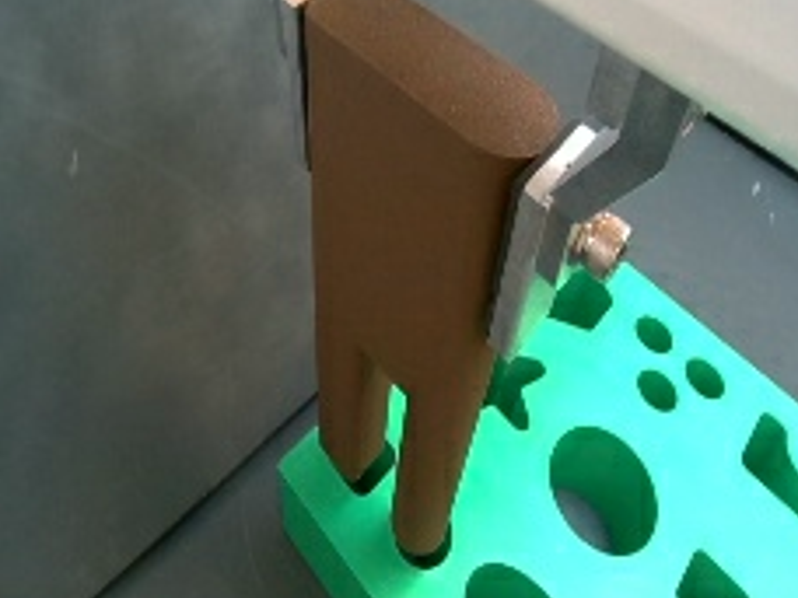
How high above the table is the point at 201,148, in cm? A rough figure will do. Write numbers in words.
Ten centimetres

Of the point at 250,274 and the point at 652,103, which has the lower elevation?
The point at 250,274

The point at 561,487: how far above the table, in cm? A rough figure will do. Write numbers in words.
Zero centimetres

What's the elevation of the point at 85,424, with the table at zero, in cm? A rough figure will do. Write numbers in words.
Five centimetres

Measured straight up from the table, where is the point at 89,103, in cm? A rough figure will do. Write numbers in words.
Thirteen centimetres

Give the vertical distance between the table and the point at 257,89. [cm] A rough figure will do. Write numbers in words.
Eleven centimetres

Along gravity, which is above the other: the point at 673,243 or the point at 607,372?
The point at 607,372

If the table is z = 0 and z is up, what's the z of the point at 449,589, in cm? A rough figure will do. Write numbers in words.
Five centimetres

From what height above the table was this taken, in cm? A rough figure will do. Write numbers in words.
Twenty-eight centimetres

